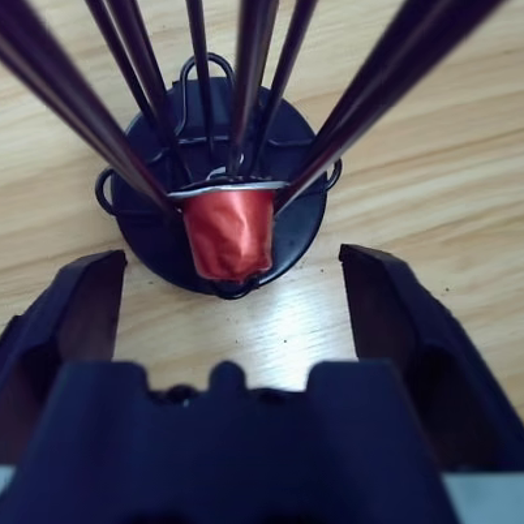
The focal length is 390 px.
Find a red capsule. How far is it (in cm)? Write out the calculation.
Position in the image: (231, 231)
Opposite edges: (227, 184), (227, 282)
Apparent size = 282 - 184 = 98 px
Physical size ≈ 2.7 cm
Depth = focal length · physical size / apparent size = 390 · 2.7 / 98 = 10.7 cm
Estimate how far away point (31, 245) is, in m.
0.20
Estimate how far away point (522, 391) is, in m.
0.21
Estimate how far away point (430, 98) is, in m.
0.20
